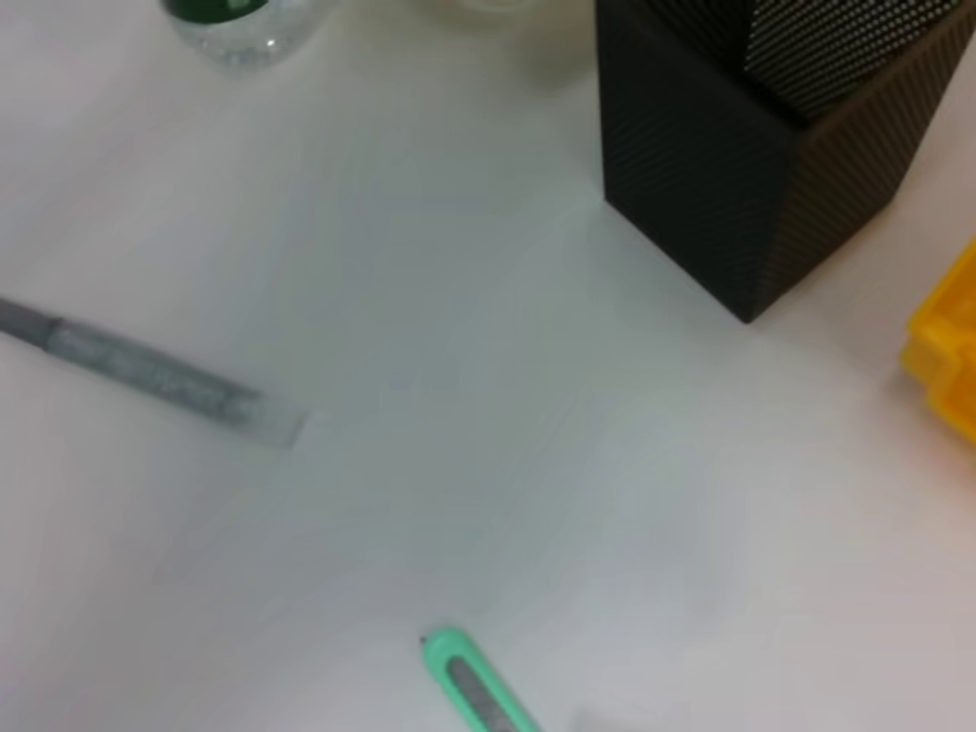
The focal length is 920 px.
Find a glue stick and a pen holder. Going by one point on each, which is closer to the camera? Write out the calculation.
Glue stick: at (154, 374), depth: about 32.6 cm
Pen holder: at (763, 153), depth: about 22.7 cm
Comparison: 22.7 < 32.6
Closer: pen holder
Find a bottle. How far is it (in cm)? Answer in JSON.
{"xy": [237, 23], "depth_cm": 35.3}
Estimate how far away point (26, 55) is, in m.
0.401
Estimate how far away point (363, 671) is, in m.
0.287
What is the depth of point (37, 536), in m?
0.318
